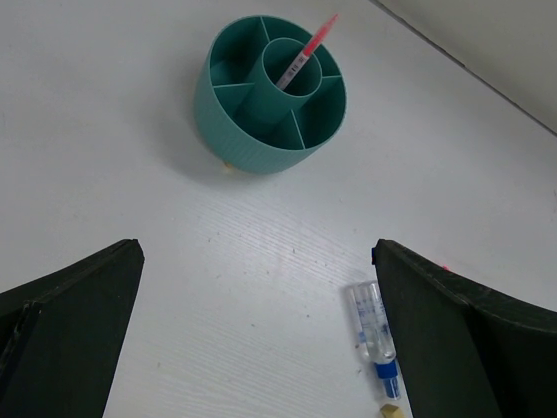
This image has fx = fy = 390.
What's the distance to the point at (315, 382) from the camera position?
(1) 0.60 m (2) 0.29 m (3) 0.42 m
3
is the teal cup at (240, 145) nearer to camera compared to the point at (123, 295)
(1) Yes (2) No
2
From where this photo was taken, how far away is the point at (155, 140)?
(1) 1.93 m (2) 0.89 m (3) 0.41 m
3
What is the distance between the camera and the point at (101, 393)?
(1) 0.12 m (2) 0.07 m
1
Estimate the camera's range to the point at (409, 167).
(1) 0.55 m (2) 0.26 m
1
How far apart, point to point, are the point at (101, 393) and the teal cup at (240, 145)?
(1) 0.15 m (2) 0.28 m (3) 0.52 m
2
